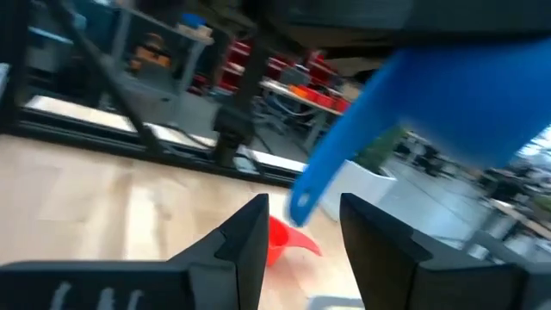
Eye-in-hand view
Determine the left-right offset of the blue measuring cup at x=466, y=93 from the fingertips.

Right by 4.6cm.

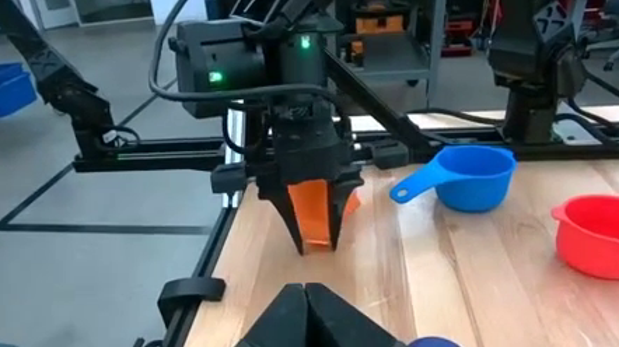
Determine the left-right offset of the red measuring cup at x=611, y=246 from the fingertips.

Right by 26.7cm.

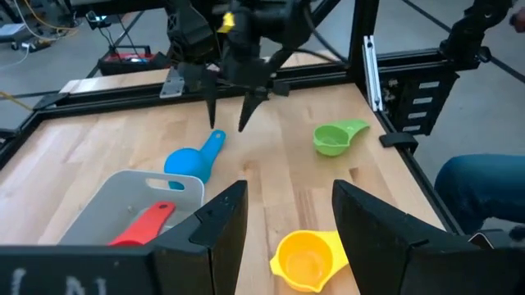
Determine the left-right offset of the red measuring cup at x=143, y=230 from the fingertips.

Left by 15.2cm.

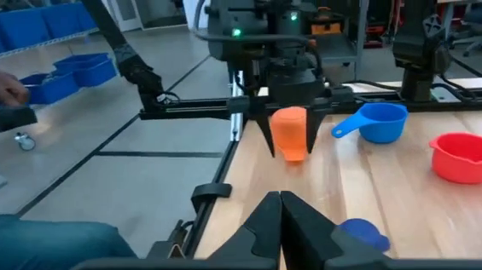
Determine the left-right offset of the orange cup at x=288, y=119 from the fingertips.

Right by 5.4cm.

